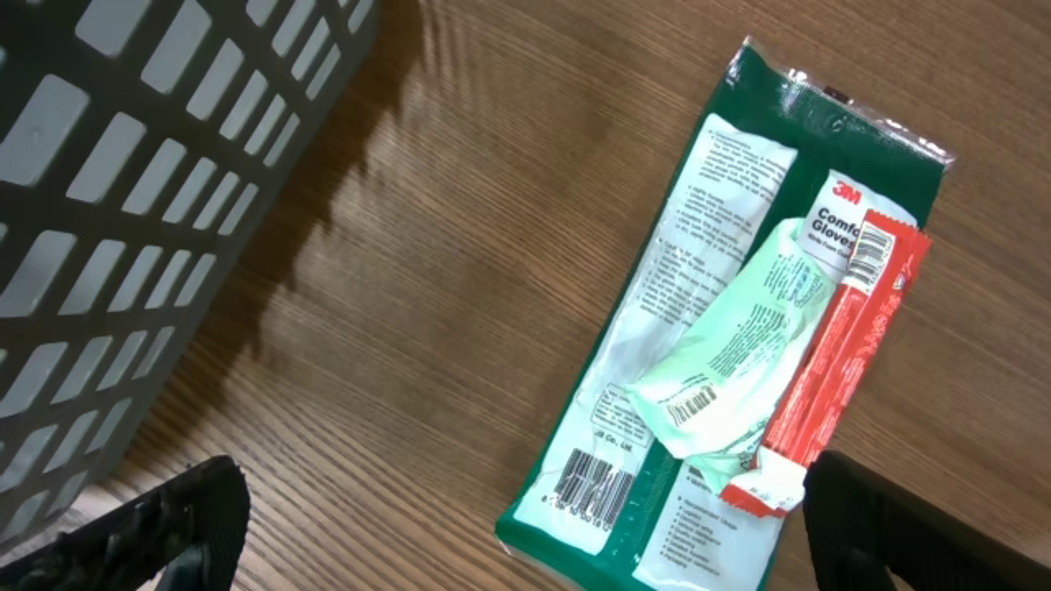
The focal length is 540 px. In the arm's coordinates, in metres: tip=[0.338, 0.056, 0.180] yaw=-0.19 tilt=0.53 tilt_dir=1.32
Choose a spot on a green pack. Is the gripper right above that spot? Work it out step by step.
Green pack: at (618, 517)
Going straight down, the gripper lands at: (513, 386)
Gap right in the image ≈ 0.054 m
Gap up in the image ≈ -0.064 m
Image right, in the arm's axes = (cos(yaw), sin(yaw)) = (cos(-0.19), sin(-0.19)) = (0.982, -0.189)
Image up, in the arm's axes = (-sin(yaw), cos(yaw)) = (0.189, 0.982)
Move = gap right × image right + gap up × image up = 0.054 × (0.982, -0.189) + (-0.064) × (0.189, 0.982) = (0.041, -0.073) m
New position = tip + move = (0.338, 0.056) + (0.041, -0.073) = (0.379, -0.017) m
Distance to move = √(0.041² + (-0.073)²) = 0.084 m
Lined up (within 0.02 m)? 0.084 ≥ 0.02, so no
